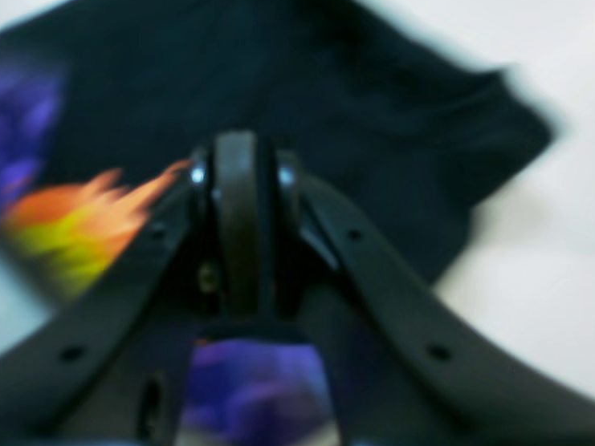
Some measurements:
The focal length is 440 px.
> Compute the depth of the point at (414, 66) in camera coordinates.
9.2 inches
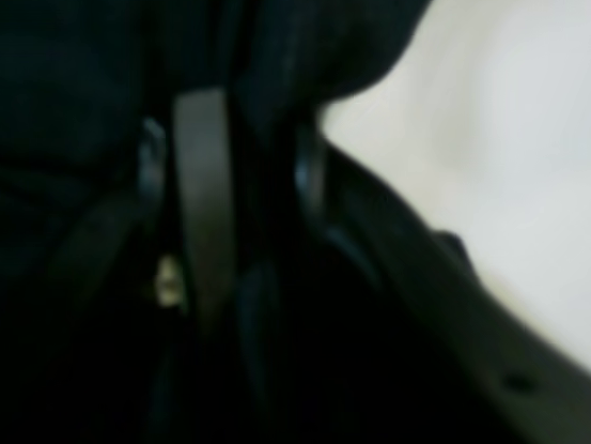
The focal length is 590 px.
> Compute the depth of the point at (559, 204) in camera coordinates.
5.8 inches
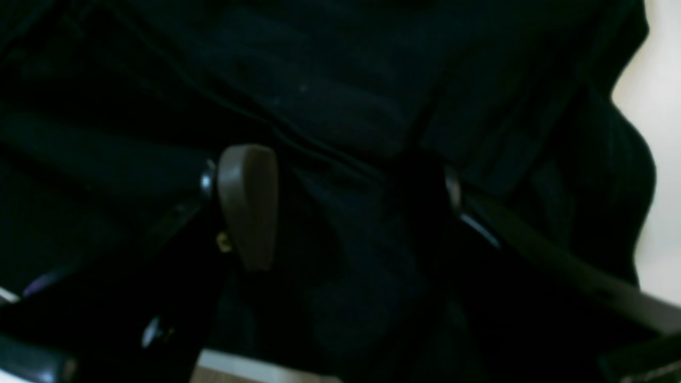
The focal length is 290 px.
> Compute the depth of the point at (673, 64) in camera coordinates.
4.4 inches
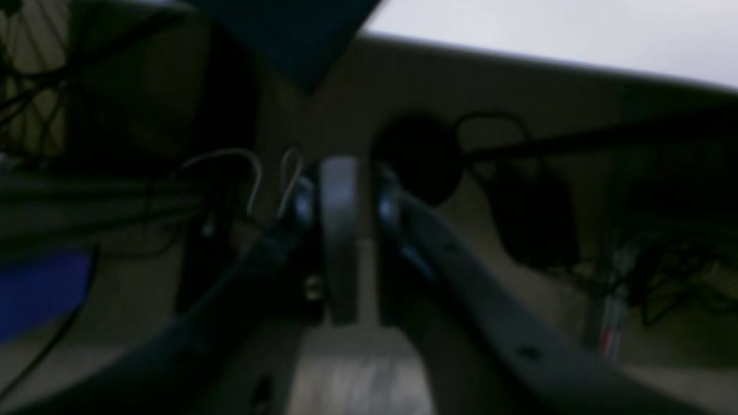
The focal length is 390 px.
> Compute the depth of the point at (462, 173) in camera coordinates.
37.6 inches
